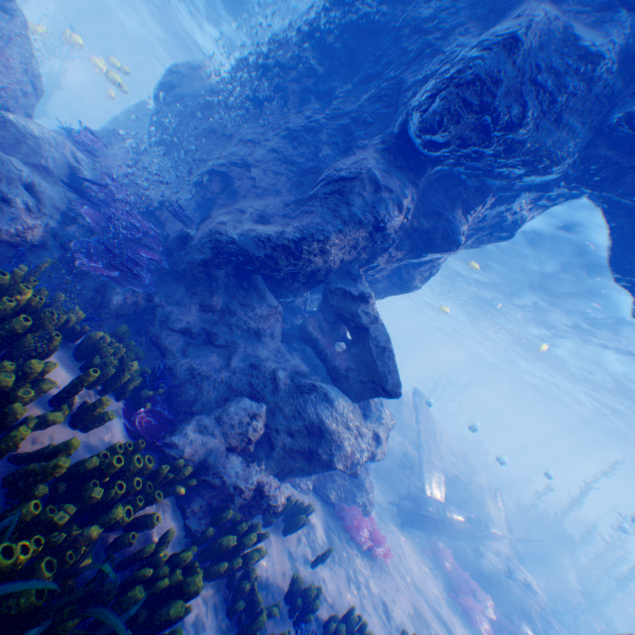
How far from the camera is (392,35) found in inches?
299

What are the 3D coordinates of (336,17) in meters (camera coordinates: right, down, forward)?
(0.50, -7.69, 8.13)

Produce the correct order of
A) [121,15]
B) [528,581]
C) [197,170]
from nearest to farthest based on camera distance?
[197,170] < [528,581] < [121,15]

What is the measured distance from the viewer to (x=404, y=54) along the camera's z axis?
290 inches

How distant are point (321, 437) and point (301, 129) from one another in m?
7.80

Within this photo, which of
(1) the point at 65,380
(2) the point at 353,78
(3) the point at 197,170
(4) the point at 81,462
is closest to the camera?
(4) the point at 81,462

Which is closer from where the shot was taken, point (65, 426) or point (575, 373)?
point (65, 426)

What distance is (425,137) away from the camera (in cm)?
614

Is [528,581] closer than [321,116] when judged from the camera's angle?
No

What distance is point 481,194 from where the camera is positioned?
7449 millimetres

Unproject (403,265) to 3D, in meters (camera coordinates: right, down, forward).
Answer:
(2.78, -1.69, 10.30)

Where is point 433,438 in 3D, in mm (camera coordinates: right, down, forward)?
(6610, 6894, 18156)

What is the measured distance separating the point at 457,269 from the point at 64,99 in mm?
39594

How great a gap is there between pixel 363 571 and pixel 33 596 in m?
7.65

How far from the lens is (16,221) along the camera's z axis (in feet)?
17.5

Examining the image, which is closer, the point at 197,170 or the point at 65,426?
the point at 65,426

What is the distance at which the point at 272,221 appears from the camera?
299 inches

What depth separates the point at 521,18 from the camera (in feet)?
16.9

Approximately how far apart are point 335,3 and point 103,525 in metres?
11.6

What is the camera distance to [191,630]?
396cm

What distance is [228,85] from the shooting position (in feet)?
32.5

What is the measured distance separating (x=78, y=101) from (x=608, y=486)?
358ft

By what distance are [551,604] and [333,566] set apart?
1809cm
